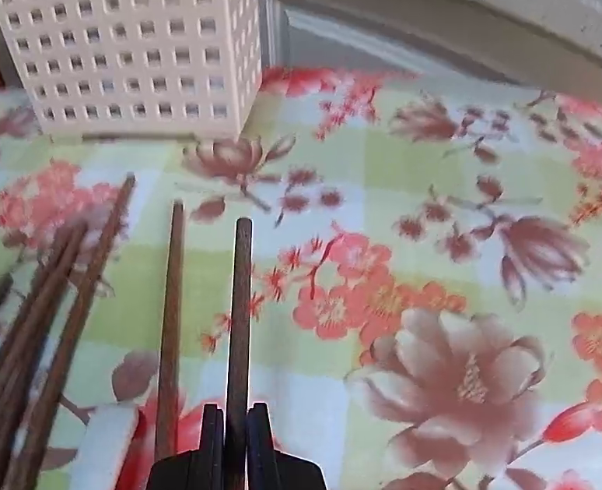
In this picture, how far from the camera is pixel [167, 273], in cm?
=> Roughly 20.8 centimetres.
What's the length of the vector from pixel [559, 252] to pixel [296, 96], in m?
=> Roughly 0.196 metres.
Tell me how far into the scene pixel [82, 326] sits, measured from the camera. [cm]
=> Roughly 18.9 centimetres.
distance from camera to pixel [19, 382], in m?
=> Roughly 0.166 metres.
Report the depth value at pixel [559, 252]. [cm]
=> Roughly 22.6 centimetres.
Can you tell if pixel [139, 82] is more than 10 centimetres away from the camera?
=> Yes.
